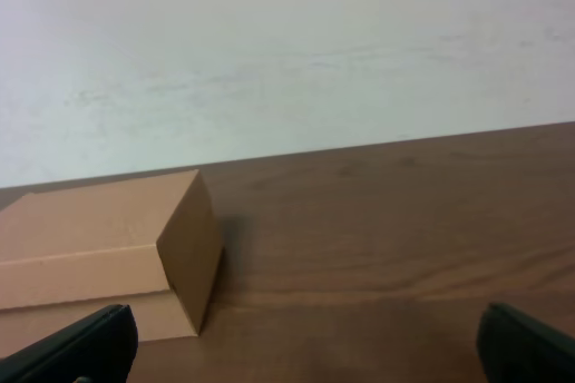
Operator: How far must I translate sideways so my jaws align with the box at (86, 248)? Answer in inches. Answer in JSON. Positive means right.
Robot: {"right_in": -6.4}
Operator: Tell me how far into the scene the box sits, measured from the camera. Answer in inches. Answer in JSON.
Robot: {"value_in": 10.4}
